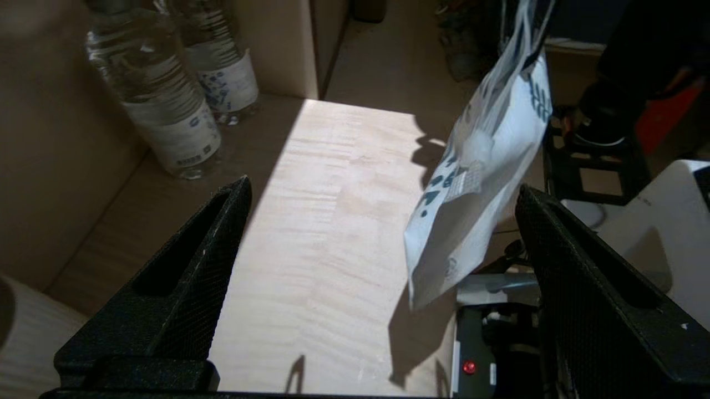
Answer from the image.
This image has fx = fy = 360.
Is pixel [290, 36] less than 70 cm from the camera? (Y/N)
Y.
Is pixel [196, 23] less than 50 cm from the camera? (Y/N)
Y.
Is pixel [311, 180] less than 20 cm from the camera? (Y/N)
N.
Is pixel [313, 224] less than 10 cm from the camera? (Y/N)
N.
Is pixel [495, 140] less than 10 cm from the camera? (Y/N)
N.
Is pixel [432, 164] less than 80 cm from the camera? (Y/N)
Y.
